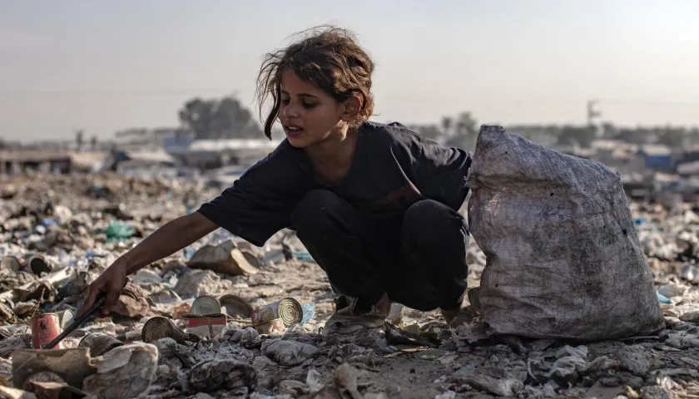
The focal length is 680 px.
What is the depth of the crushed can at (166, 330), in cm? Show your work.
Edges: (141, 333), (185, 334)
Physical size ≈ 17.0 cm
Size in the image = √((185 - 141)² + (334 - 333)²) = 44 px
Distance from the camera = focal length × physical size / size in the image = 680 × 17.0 / 44 = 262.7 cm
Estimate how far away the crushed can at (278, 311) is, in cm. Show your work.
Edges: (253, 313), (303, 313)
Physical size ≈ 22.5 cm
Size in the image = 303 - 253 = 50 px
Distance from the camera = focal length × physical size / size in the image = 680 × 22.5 / 50 = 306.0 cm
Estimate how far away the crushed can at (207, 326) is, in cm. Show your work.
Edges: (184, 325), (227, 323)
Physical size ≈ 17.4 cm
Size in the image = √((227 - 184)² + (325 - 323)²) = 43 px
Distance from the camera = focal length × physical size / size in the image = 680 × 17.4 / 43 = 275.2 cm
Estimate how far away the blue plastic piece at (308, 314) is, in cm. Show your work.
Edges: (307, 303), (306, 323)
Physical size ≈ 9.7 cm
Size in the image = √((307 - 306)² + (323 - 303)²) = 20 px
Distance from the camera = focal length × physical size / size in the image = 680 × 9.7 / 20 = 329.8 cm
